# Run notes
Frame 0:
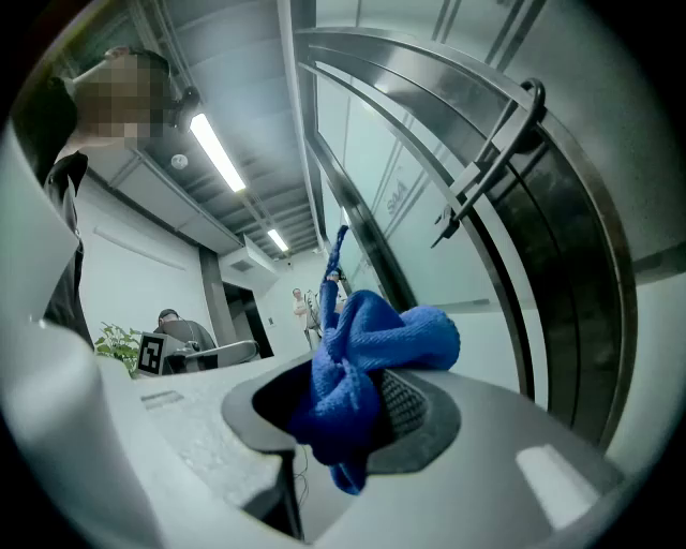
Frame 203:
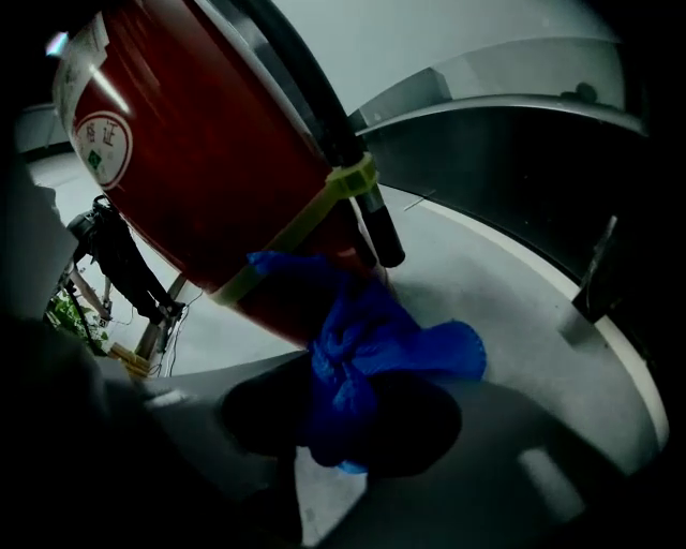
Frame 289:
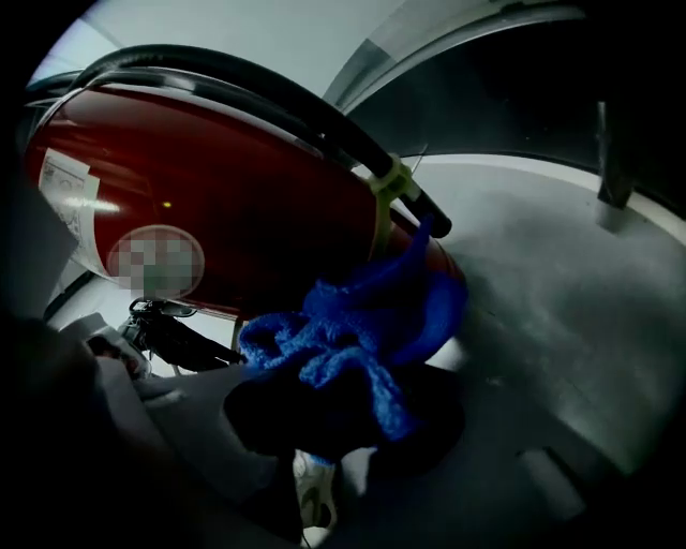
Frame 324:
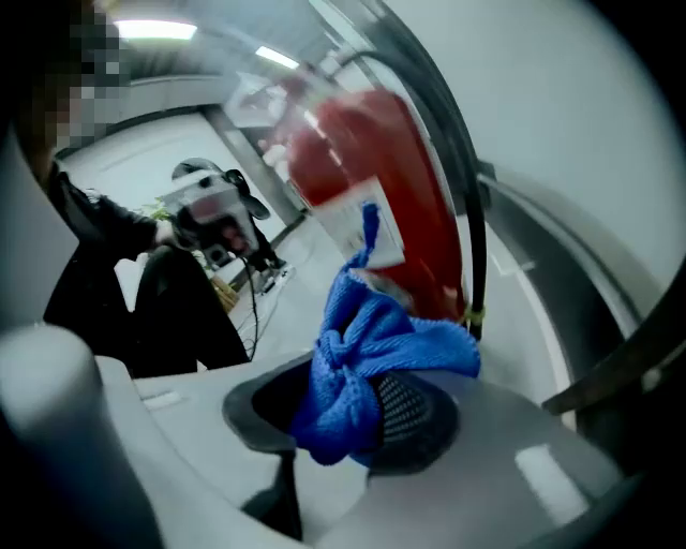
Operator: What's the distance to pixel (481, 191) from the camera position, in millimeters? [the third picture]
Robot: The camera is 168 mm from pixel (481, 191).
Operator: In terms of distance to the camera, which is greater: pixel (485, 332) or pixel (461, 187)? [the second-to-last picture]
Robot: Pixel (461, 187) is further away.
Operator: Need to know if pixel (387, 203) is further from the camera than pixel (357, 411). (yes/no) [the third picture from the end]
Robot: Yes.
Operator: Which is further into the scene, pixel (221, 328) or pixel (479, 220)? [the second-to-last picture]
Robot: I think pixel (221, 328).
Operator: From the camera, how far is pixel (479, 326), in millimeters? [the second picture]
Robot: Pixel (479, 326) sits about 129 mm away.
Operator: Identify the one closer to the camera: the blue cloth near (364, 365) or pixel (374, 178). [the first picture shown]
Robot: Closer: the blue cloth near (364, 365)
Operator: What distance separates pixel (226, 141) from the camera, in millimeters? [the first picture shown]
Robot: Its depth is about 1513 mm.
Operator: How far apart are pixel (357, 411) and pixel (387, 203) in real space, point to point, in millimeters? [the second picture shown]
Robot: They're about 394 mm apart.
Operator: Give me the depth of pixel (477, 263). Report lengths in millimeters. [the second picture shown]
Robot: Approximately 169 mm.
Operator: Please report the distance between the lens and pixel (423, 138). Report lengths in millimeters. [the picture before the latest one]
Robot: It's 226 mm away.
